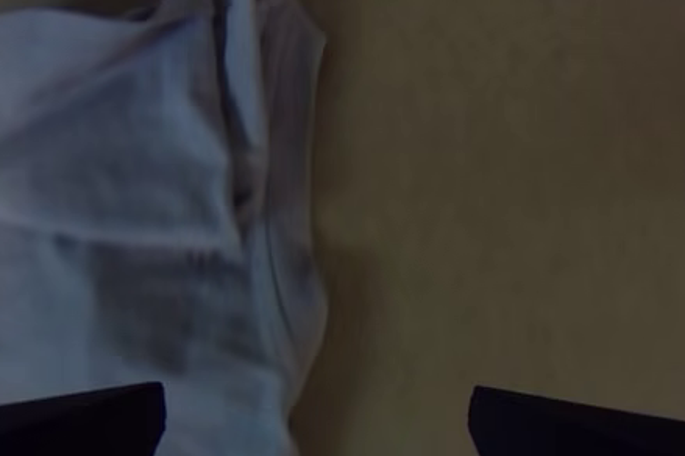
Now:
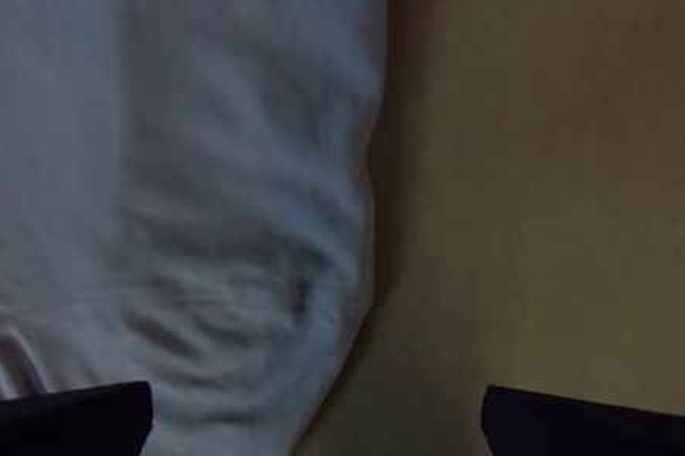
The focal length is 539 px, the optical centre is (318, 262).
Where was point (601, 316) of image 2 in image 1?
out of view
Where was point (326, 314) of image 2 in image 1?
out of view
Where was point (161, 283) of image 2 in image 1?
out of view
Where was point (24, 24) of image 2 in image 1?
hidden
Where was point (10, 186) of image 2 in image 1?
out of view
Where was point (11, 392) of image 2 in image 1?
out of view
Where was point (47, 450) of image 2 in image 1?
on the gripper
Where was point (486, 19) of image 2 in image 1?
[384, 431]
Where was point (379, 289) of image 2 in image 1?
out of view
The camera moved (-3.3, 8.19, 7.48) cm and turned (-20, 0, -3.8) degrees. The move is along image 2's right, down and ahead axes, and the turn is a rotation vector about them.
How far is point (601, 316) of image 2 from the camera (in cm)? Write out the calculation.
In image 1: out of view, so can't triangulate
Depth ~ 20.6 cm
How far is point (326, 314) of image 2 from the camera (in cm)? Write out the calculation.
In image 1: out of view, so can't triangulate
Depth ~ 19.9 cm
